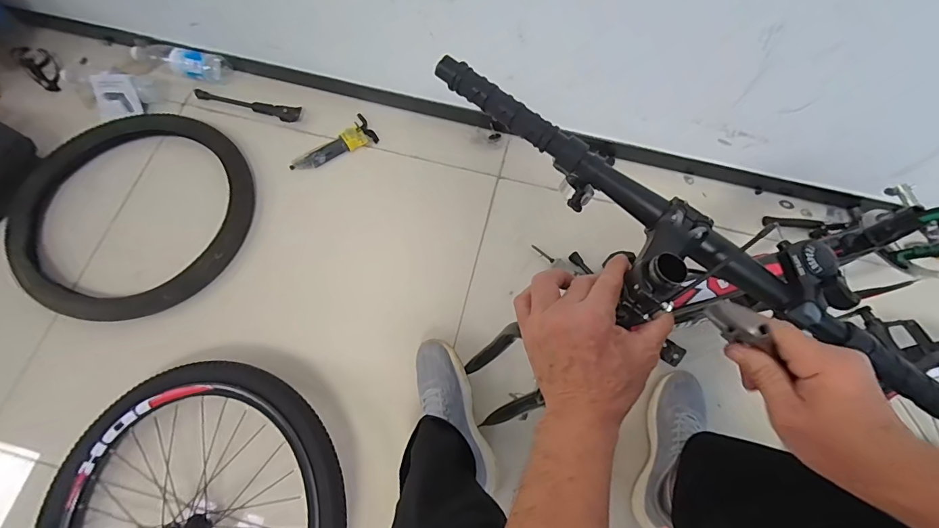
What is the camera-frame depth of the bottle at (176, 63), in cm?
104.0
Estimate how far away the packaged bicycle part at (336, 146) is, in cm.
99.7
